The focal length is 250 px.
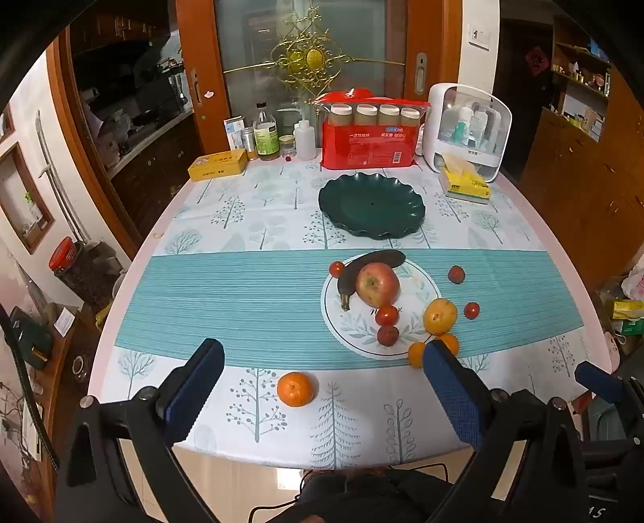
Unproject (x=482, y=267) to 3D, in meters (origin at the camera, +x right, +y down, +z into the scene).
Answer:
(0.333, -0.012, 0.432)

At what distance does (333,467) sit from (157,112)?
7.866 ft

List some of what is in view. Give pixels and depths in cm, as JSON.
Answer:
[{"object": "dark green scalloped plate", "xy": [372, 207], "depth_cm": 54.7}, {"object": "yellow tin", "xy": [217, 165], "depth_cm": 67.2}, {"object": "tissue pack", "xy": [465, 183], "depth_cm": 54.7}, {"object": "blackened banana", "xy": [351, 275], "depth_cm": 39.6}, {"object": "white storage box", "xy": [469, 127], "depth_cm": 58.6}, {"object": "red package", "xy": [368, 139], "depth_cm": 59.8}]

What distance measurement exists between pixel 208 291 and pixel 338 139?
0.49 meters

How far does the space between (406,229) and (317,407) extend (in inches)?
14.53

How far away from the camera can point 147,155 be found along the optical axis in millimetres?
1241

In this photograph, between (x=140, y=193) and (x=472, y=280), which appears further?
(x=140, y=193)

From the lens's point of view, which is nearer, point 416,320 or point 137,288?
point 416,320

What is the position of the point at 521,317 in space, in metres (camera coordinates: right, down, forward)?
(0.380, 0.084, 0.350)

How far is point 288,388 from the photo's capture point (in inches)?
10.98

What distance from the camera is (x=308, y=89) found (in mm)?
660

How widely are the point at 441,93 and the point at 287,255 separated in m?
0.61

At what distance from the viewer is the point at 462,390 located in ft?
0.24

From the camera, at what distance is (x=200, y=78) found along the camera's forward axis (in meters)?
0.57

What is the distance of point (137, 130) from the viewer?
1.15 m

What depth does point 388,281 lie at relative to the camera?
0.35m

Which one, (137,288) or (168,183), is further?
(168,183)

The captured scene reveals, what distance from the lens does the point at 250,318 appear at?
38.3 cm
